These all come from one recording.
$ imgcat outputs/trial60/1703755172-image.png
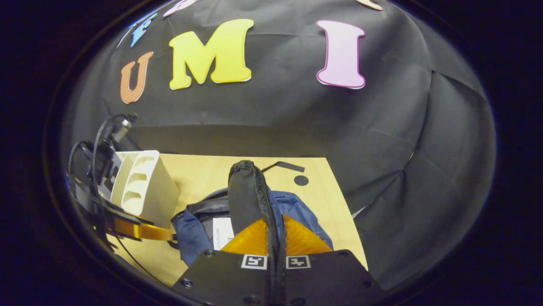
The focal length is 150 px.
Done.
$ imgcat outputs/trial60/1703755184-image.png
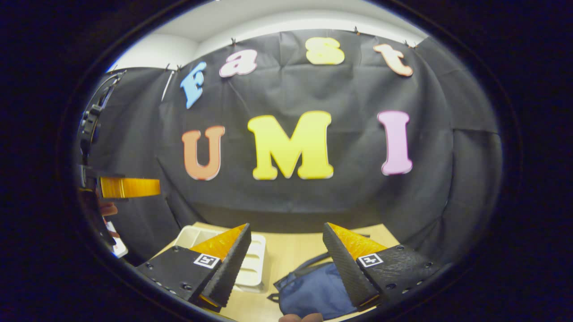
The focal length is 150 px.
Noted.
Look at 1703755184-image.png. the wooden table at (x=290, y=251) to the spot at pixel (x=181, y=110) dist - 107.8 cm
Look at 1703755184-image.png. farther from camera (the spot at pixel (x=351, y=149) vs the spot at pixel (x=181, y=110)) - the spot at pixel (x=181, y=110)
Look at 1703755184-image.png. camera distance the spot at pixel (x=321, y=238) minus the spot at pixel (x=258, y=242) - 23.9 cm
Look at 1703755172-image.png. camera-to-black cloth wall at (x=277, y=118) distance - 54.3 cm
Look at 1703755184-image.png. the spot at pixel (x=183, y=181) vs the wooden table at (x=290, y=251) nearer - the wooden table at (x=290, y=251)
